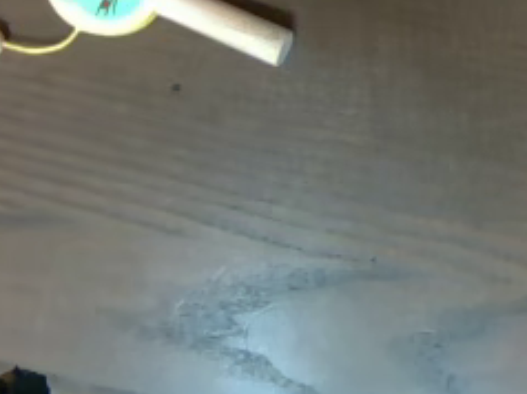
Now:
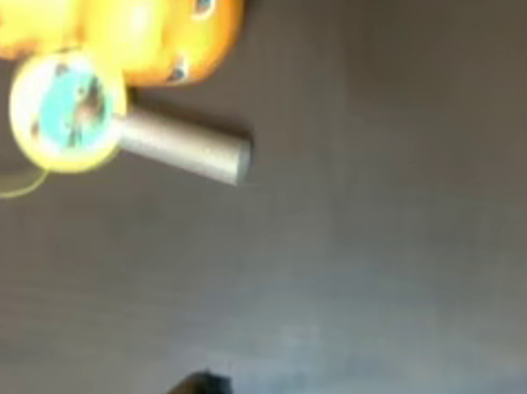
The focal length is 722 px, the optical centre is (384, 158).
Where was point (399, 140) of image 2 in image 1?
[448, 42]
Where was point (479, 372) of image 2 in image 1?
[500, 289]
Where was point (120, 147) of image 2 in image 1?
[156, 14]
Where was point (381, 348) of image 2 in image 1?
[405, 253]
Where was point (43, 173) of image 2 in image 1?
[72, 33]
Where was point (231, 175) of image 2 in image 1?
[271, 60]
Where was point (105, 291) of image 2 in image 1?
[127, 164]
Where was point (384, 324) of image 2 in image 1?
[410, 229]
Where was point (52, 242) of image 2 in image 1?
[75, 107]
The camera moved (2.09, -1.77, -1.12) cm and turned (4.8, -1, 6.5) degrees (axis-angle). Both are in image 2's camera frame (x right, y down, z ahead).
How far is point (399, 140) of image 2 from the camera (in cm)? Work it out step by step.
Match in image 1: (448, 42)
Lens distortion: small
Without the rotation = (448, 42) rotated by (-4.8, 1, -6.5) degrees = (450, 96)
Disparity in x = 450 - 399 = 51 px
Pixels from centre = 450 - 384 = 66 px
Depth = (focal length * move right - pixels from centre * move ahead) / disparity = (722 * 2.09 - 66 * (-1.12)) / 51 = (1508.98 - (-73.92)) / 51 = 1582.9 / 51 = 31.0 cm
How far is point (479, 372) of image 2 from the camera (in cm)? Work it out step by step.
Match in image 1: (500, 289)
Lens distortion: small
Without the rotation = (500, 289) rotated by (-4.8, 1, -6.5) degrees = (533, 338)
Disparity in x = 533 - 479 = 54 px
Pixels from centre = 533 - 384 = 149 px
Depth = (focal length * move right - pixels from centre * move ahead) / disparity = (722 * 2.09 - 149 * (-1.12)) / 54 = (1508.98 - (-166.88)) / 54 = 1675.86 / 54 = 31.0 cm
